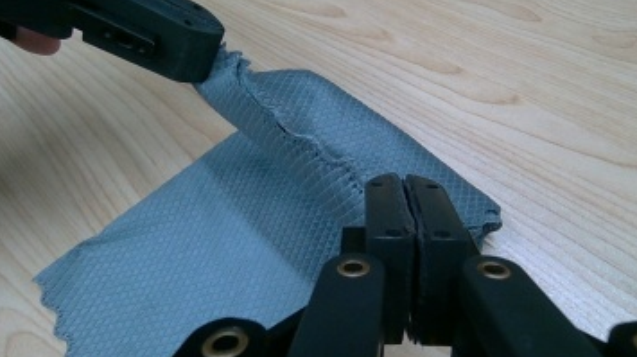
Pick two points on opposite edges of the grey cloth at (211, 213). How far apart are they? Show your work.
Physical span ≈ 16.3 cm
Opposite edges: (44, 296), (391, 124)
Span in the image = √((391 - 44)² + (296 - 124)²) = 387 px
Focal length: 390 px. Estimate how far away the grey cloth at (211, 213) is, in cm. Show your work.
Distance = focal length × physical span / span in the image = 390 × 16.3 / 387 = 16.4 cm
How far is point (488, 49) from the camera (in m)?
0.206
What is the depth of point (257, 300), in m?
0.151
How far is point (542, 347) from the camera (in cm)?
5.3
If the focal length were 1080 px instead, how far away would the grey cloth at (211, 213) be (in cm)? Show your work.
Distance = focal length × physical span / span in the image = 1080 × 16.3 / 387 = 45.5 cm
